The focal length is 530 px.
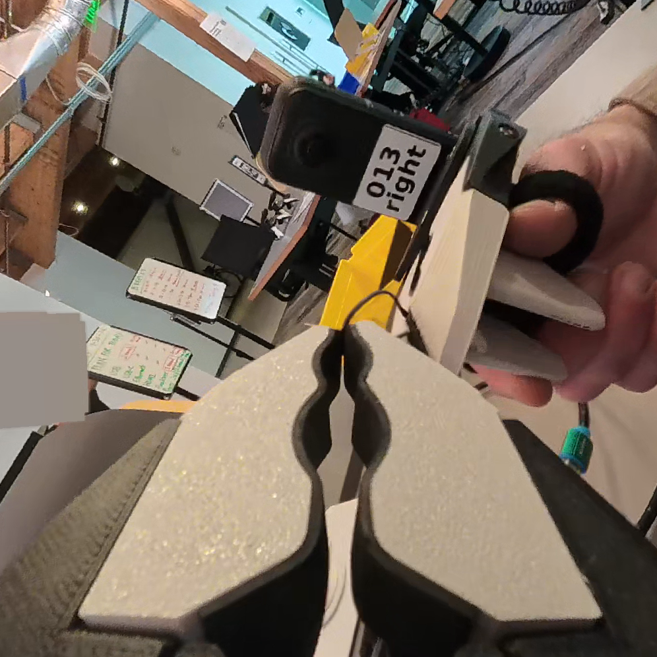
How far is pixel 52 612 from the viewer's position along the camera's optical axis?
0.204 ft

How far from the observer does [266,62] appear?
4703 mm

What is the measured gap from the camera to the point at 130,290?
1938mm

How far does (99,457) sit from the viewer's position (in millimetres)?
677

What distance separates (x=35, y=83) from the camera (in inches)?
161.24

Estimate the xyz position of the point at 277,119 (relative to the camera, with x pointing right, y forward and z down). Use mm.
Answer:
(-21, 239, -89)

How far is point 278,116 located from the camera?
238 millimetres

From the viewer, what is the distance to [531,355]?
0.173 meters

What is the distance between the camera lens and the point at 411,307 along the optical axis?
0.471 ft

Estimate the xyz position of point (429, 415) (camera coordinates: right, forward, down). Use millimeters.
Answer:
(18, 94, 16)

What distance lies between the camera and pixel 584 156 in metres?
0.197

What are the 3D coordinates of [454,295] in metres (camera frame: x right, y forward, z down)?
(0.032, 0.134, -0.008)
